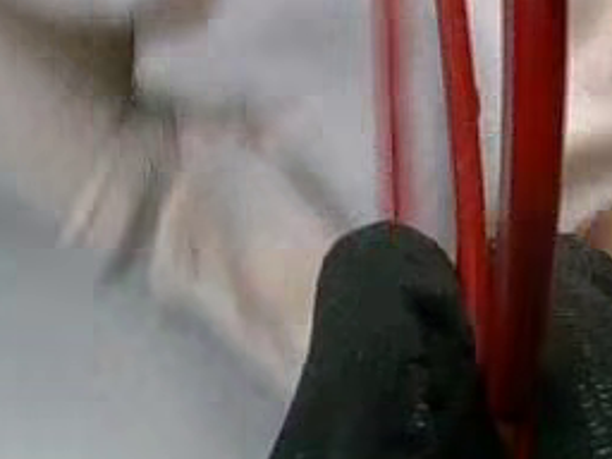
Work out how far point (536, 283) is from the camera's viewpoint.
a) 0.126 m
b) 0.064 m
b
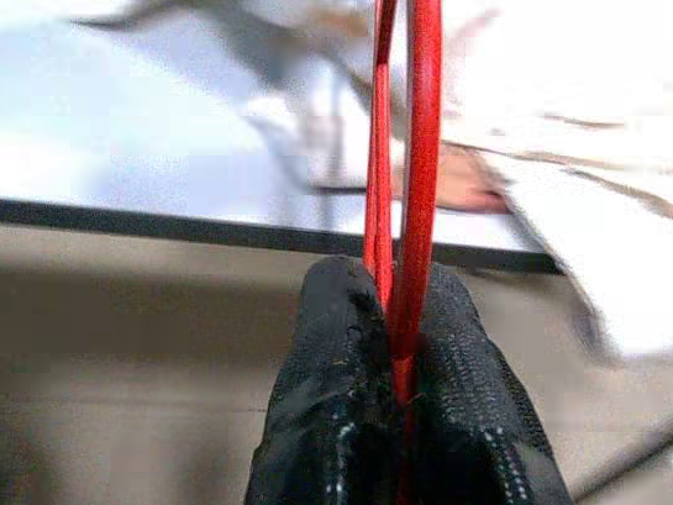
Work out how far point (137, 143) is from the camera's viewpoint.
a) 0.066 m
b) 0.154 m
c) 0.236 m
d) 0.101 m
c
